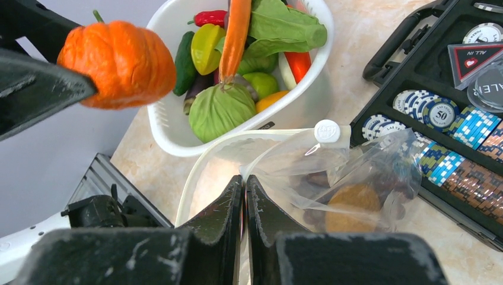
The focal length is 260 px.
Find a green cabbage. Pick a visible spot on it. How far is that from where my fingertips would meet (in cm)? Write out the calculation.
Where the fingertips would meet: at (244, 179), depth ≈ 14.9 cm
Green cabbage: at (222, 108), depth ≈ 34.2 cm
Forward = object depth - fingertip depth = 34.2 - 14.9 = 19.3 cm
Right of the fingertips ≈ -3.4 cm
Down from the fingertips ≈ -6.8 cm
Straight-line distance = √(forward² + right² + down²) = √(19.3² + (-3.4)² + (-6.8)²) = 20.7 cm
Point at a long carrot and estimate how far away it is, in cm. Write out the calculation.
Location: (235, 46)
Edge pixels: (224, 39), (244, 43)
Size in the image = √((244 - 224)² + (43 - 39)²) = 20 px
True size ≈ 2.5 cm
Distance = focal length × true size / size in the image = 260 × 2.5 / 20 = 32.5 cm
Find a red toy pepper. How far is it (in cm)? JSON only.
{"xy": [208, 17], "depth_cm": 49.0}
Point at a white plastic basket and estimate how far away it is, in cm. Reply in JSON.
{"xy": [301, 109], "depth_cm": 33.6}
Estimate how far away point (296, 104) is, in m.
0.307
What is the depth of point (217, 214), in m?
0.089
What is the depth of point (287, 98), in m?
0.290
